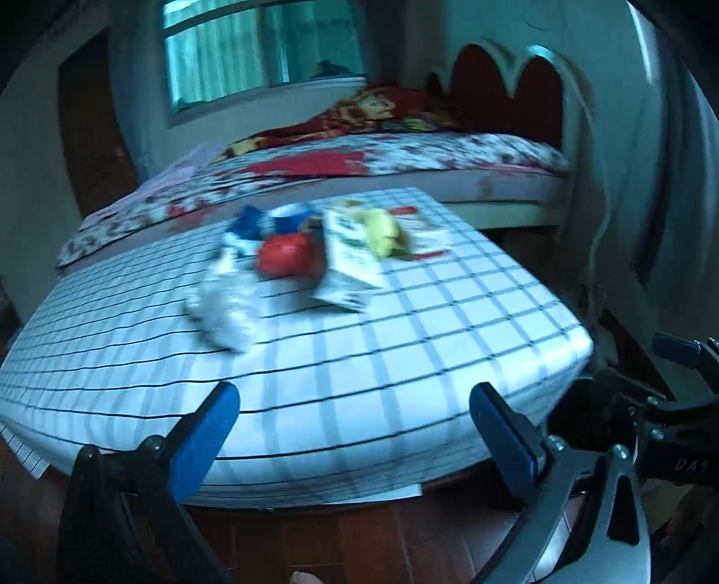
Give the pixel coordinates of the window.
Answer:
(265, 49)

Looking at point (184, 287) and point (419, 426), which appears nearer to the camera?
point (419, 426)

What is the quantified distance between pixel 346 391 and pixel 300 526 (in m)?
0.459

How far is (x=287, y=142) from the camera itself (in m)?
1.186

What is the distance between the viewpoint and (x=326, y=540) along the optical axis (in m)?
0.400

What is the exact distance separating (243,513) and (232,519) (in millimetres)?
110

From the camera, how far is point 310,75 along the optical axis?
156.4cm

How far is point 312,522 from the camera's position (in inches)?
17.01

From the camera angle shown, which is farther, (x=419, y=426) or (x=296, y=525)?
(x=296, y=525)

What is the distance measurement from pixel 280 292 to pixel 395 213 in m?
0.195

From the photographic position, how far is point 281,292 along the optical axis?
1.037 feet

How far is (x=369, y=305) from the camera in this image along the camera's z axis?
276 millimetres

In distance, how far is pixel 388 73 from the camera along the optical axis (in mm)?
1454

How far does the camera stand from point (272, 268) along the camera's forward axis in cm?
32.0

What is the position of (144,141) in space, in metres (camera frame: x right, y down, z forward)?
(-1.555, -1.238, 1.343)

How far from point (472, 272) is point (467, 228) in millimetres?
132

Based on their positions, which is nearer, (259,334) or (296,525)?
(259,334)

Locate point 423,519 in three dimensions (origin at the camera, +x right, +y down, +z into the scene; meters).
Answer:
(0.144, 0.428, 0.418)
